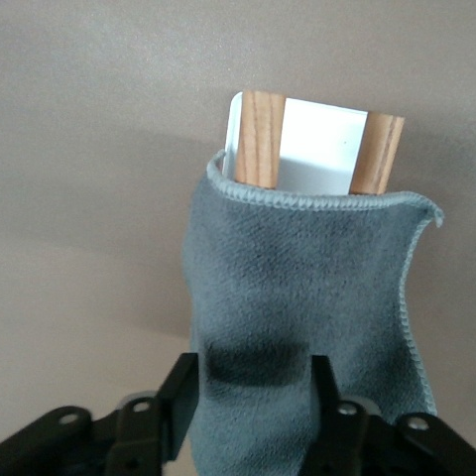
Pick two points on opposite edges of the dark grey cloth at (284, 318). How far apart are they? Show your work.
Physical size ~ 10.5 cm
Edge pixels: (193, 315), (408, 323)
Size in pixels = sqrt((408 - 193)**2 + (323 - 315)**2) = 215 px
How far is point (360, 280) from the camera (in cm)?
16.6
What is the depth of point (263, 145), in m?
0.138
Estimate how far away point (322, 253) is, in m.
0.152
